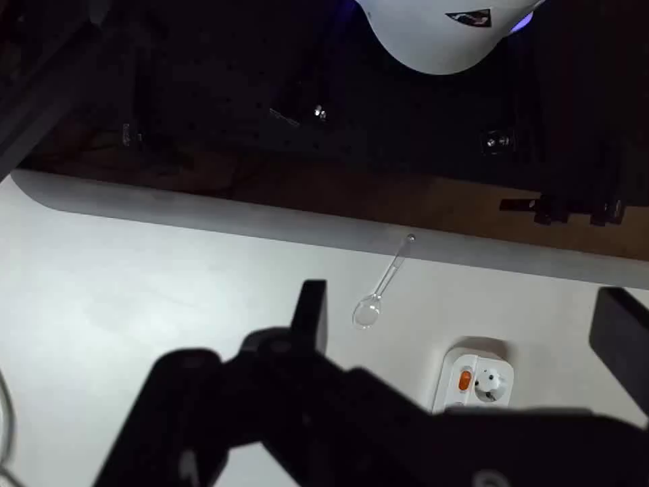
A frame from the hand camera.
Euclidean the unlit switch located at column 466, row 379–the point at column 132, row 215: 41.4 cm.
line length the point at column 19, row 258 to the point at column 195, row 387: 50.2 cm.
estimated 3D distance, the point at column 169, row 358 to the point at column 307, row 418: 3.4 cm.
